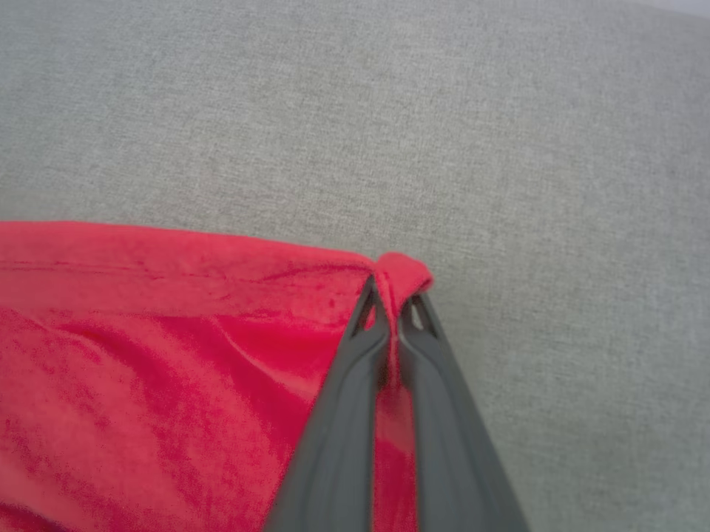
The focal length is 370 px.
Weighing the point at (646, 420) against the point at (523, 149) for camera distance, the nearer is the point at (646, 420).
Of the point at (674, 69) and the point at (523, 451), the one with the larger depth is the point at (674, 69).
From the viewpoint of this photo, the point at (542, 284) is 170 mm away.
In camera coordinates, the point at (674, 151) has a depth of 186 mm.
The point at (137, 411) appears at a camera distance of 172 mm.
